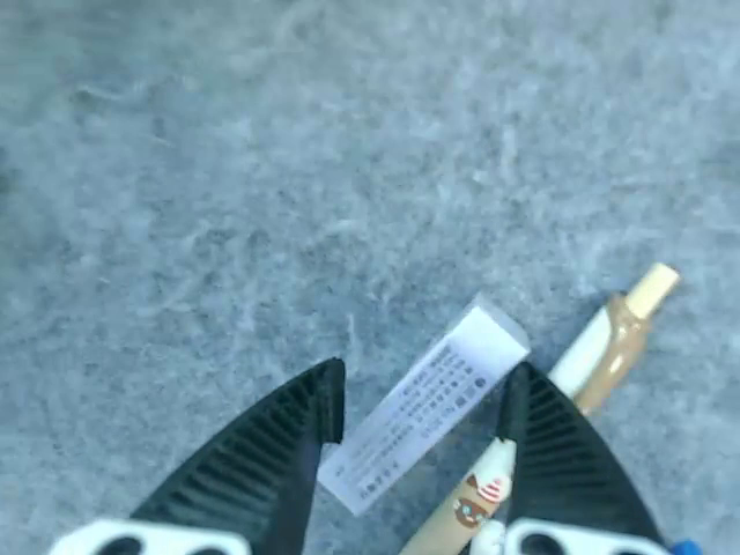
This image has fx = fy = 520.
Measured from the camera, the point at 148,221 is 14 cm away.
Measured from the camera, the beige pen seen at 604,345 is 11 cm away.
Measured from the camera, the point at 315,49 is 12 cm away.
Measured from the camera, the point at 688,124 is 11 cm away.
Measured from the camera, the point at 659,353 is 12 cm away.
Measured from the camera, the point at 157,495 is 8 cm away.
